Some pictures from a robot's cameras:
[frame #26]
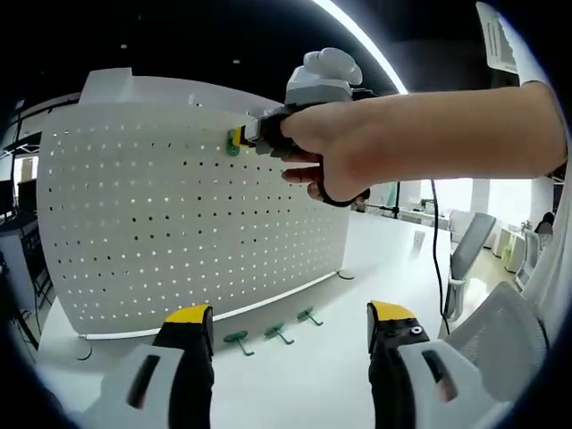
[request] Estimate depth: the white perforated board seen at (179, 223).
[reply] 9.7 inches.
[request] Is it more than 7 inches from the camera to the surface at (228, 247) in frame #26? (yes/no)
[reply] Yes.
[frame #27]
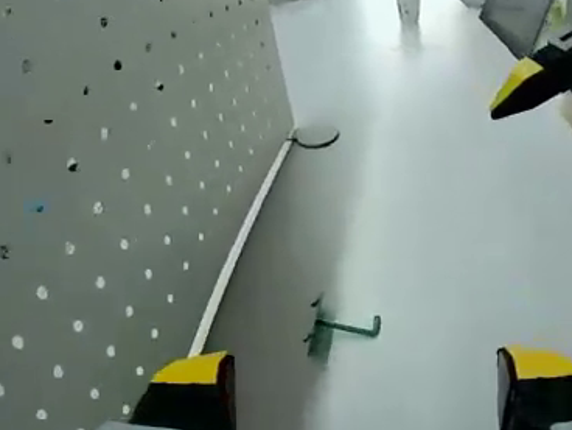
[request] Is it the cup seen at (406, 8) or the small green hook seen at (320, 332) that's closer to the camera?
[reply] The small green hook.
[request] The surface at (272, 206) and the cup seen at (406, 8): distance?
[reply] 29.3 inches.
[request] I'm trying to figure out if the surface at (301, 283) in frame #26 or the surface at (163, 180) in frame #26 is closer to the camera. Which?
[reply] The surface at (163, 180) in frame #26.
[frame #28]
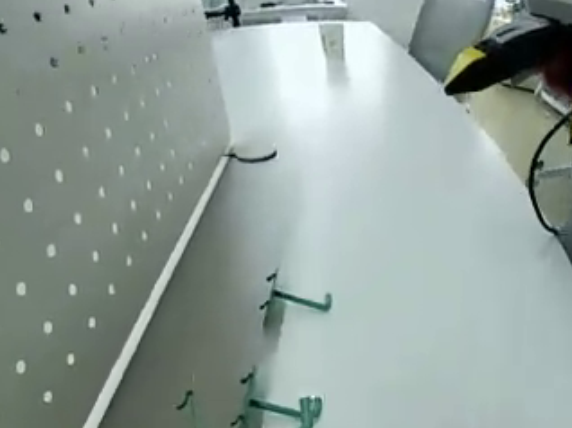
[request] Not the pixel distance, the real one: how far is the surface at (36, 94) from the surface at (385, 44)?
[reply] 46.1 inches.
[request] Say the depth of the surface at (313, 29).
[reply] 56.2 inches.
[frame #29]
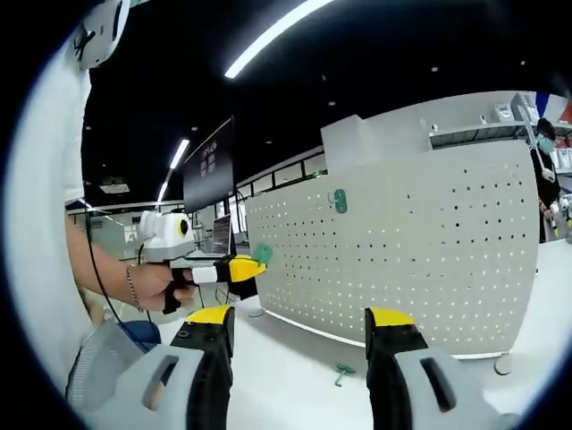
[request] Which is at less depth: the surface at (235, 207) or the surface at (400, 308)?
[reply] The surface at (400, 308).
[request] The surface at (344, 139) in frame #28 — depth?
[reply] 18.7 inches.
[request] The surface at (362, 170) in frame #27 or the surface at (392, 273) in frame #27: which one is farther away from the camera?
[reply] The surface at (362, 170) in frame #27.
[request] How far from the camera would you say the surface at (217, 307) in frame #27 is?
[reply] 9.7 inches.
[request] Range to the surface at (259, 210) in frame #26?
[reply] 13.2 inches.
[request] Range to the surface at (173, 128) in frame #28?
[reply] 11.6 inches.
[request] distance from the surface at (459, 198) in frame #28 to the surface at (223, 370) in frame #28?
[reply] 11.1 inches.
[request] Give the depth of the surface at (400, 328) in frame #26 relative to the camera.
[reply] 2.7 inches.
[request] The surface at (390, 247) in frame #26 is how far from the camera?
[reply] 33.6 inches.
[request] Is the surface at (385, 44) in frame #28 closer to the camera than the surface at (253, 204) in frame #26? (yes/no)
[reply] No.
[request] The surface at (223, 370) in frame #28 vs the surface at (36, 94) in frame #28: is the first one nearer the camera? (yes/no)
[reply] No.
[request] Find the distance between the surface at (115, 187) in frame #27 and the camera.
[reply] 6.2 inches.
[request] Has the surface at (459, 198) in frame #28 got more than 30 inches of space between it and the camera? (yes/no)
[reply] No.
